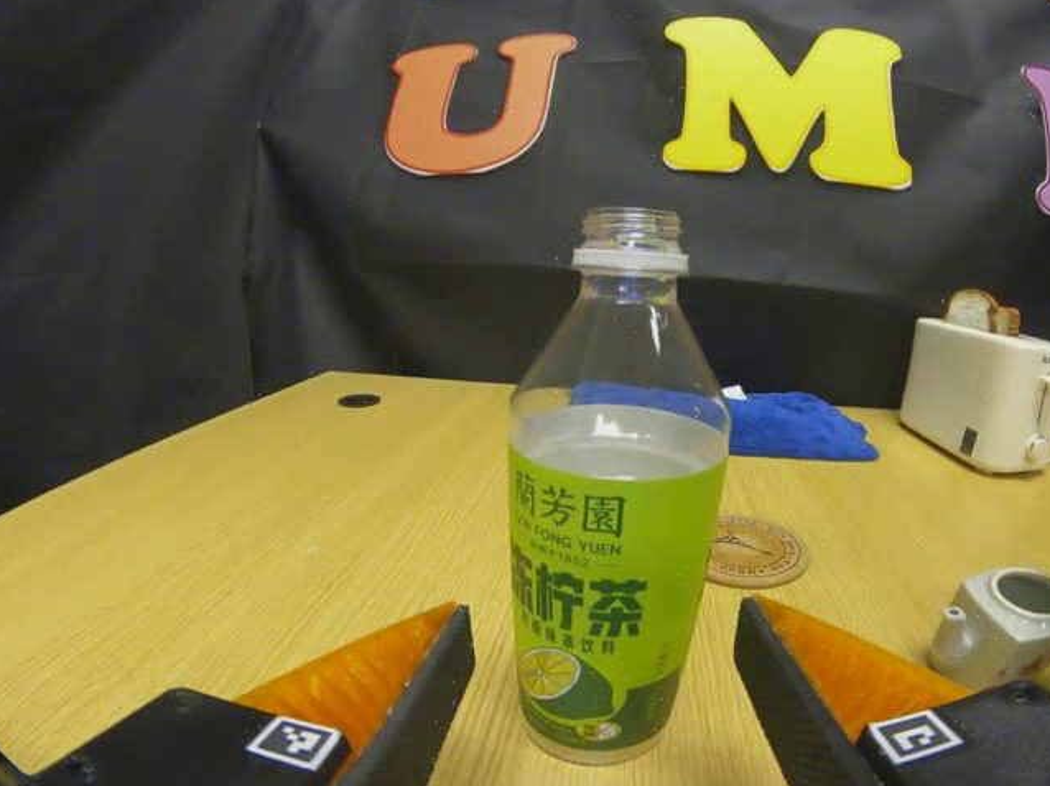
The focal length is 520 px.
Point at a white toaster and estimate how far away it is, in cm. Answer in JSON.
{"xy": [981, 405], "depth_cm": 43.1}
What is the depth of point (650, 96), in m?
0.583
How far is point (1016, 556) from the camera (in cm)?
27.7
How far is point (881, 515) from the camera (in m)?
0.361
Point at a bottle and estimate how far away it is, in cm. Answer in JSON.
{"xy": [616, 402], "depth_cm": 11.6}
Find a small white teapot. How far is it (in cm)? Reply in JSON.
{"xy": [1003, 599], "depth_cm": 15.5}
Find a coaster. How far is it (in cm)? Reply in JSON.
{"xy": [754, 553], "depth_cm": 30.4}
